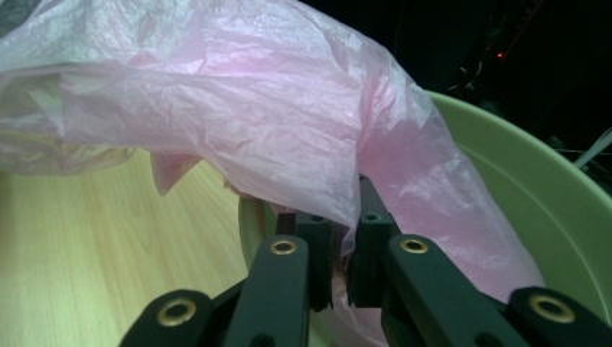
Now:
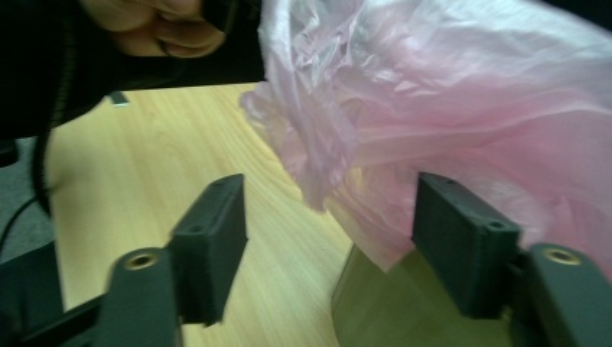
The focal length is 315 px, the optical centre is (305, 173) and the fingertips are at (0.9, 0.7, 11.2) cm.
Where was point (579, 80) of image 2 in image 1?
[284, 150]
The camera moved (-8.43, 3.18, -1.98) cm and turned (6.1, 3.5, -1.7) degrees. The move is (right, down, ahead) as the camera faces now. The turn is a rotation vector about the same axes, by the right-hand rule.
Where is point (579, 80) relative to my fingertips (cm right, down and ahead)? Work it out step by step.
Match in image 1: (284, 150)
Lens distortion: small
With the camera's turn undone = (284, 150) rotated by (-6.1, -3.5, 1.7) degrees = (265, 183)
Disparity in x = 265 - 579 = -314 px
Pixels from centre = 265 - 305 = -40 px
Depth = (focal length · move right - pixels from centre · move ahead) / disparity = (315 · (-8.43) - (-40) · (-1.98)) / (-314) = (-2655.45 - 79.2) / (-314) = -2734.65 / (-314) = 8.7 cm
Right of the camera = (x - centre x) · depth / focal length = (579 - 305) · 8.7 / 315 = 7.6 cm
Down from the camera = (y - centre y) · depth / focal length = (80 - 173) · 8.7 / 315 = -2.6 cm
From the fingertips = (right, down, depth) - fingertips = (7.6, -2.6, 8.7) - (0.9, 0.7, 11.2) = (6.7, -3.3, -2.5) cm
Between the fingers? no
